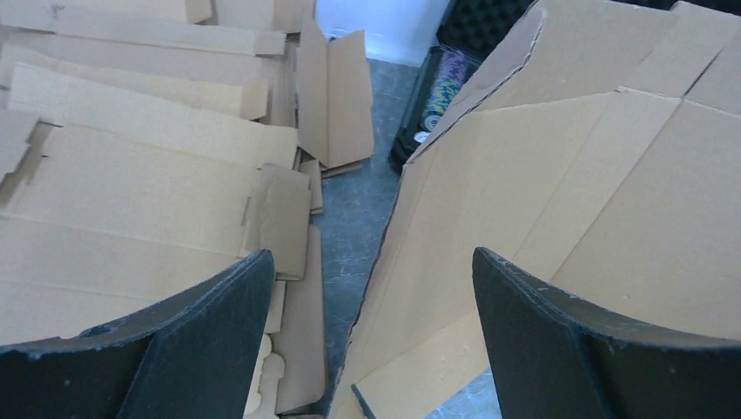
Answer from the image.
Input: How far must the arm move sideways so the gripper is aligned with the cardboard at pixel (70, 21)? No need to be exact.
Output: 31 centimetres left
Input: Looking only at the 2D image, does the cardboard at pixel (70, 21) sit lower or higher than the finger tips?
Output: higher
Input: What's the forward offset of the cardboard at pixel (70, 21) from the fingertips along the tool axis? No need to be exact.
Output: 31 centimetres
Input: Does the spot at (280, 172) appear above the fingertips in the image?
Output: yes
